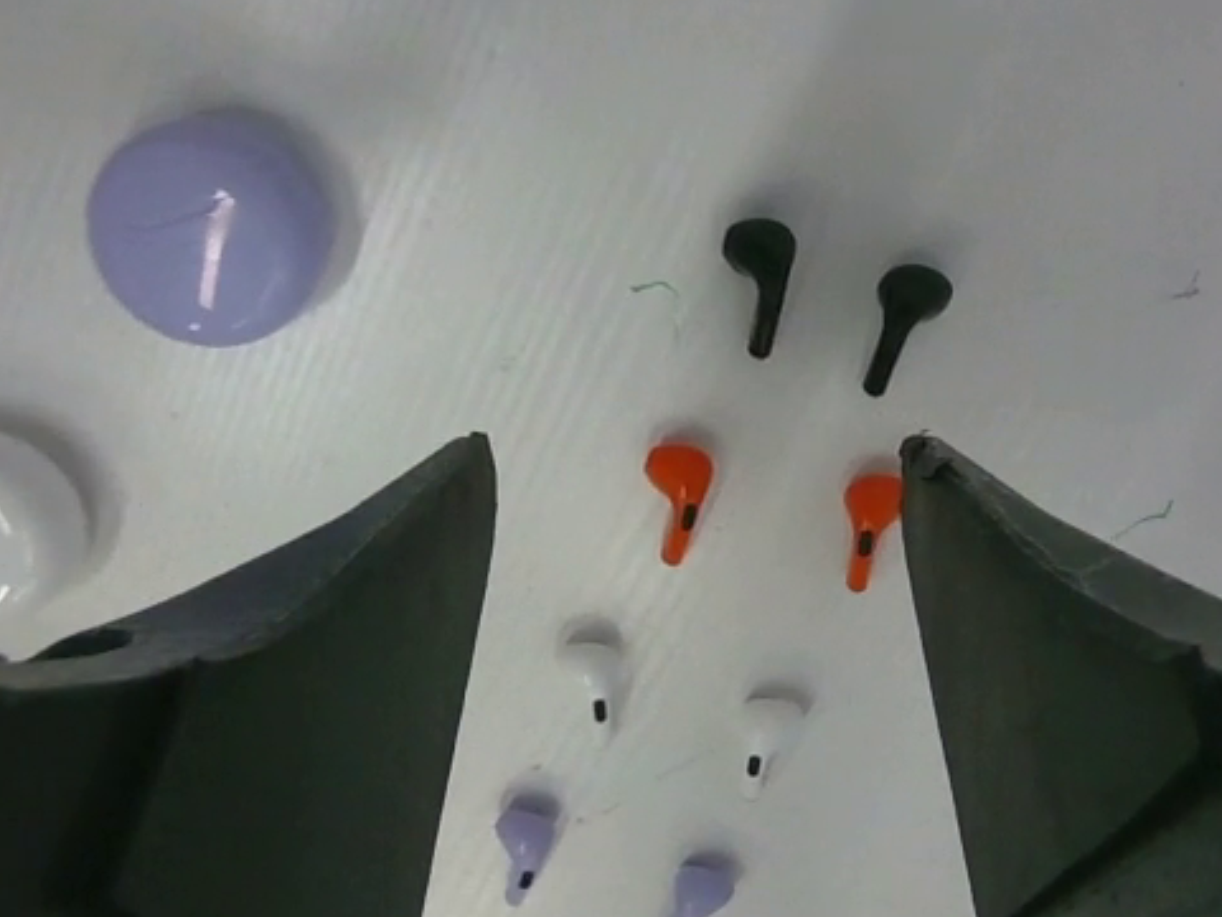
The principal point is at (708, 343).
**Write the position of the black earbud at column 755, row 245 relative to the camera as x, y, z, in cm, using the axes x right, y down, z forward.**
(1.0, -2.2, 22.0)

